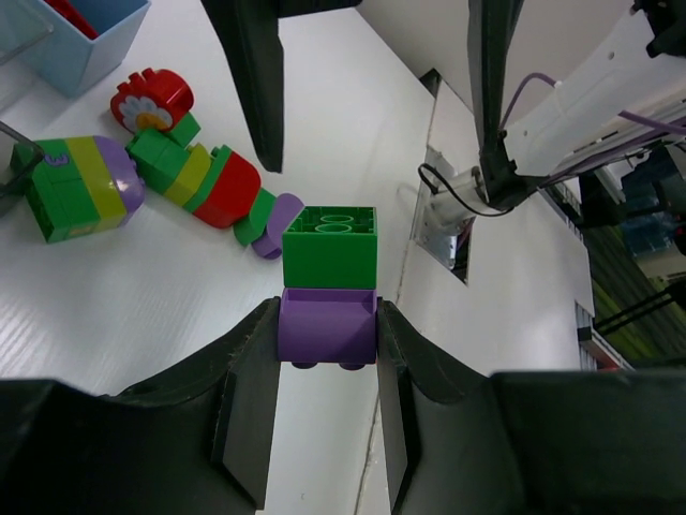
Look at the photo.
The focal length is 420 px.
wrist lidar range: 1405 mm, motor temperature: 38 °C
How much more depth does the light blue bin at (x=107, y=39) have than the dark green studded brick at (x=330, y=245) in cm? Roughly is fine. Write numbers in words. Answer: sixteen centimetres
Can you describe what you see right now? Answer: My black gripper is holding a green and purple toy block piece above a white table, with more colourful blocks, a light blue container and part of a white robot arm nearby.
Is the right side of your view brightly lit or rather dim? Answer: Rather dim
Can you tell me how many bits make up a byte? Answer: Eight bits
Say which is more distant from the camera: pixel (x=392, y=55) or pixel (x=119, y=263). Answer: pixel (x=392, y=55)
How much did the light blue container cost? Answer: I can't tell its price from a photo.
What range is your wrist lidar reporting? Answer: My wrist lidar is reporting 1405 mm.
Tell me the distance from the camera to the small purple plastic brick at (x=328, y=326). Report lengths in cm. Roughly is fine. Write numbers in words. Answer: thirteen centimetres
